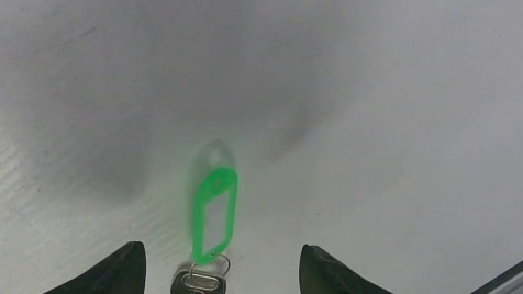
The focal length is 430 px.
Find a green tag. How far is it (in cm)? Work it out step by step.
Position in the image: (217, 193)
Endpoints: (192, 214), (234, 217)
Size in pixels = √((234 - 192)² + (217 - 214)²) = 42 px
Actual size ≈ 1.8 cm
Depth = focal length × actual size / size in pixels = 430 × 1.8 / 42 = 18.4 cm
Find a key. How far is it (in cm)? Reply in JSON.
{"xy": [197, 290], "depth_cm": 19.7}
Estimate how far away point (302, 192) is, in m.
0.189
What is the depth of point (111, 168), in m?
0.154
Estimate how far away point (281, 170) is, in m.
0.179
